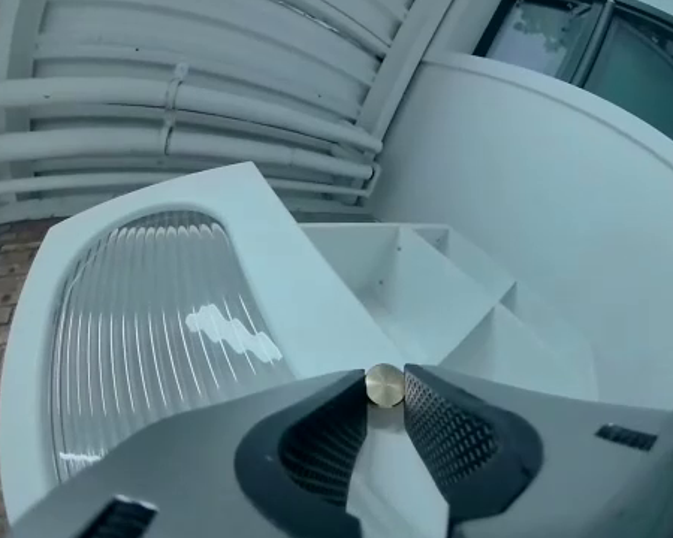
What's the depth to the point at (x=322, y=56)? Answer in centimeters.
Around 97.1 cm.
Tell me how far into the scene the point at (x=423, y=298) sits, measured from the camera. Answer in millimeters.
Its depth is about 562 mm.
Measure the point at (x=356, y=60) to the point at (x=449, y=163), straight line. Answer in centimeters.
Approximately 87.4 cm.
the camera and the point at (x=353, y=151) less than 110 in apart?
yes
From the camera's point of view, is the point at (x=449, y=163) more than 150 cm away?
no
